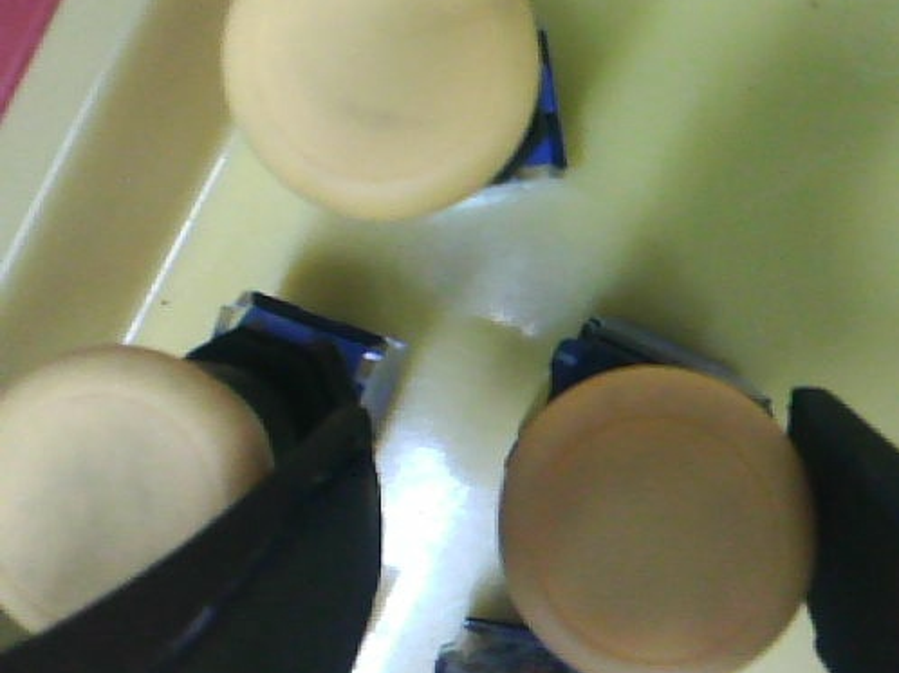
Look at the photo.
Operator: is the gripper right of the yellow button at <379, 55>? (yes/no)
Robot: Yes.
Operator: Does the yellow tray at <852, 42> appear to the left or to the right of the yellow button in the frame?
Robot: Right.
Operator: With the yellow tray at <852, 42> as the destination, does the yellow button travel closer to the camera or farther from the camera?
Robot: Farther.
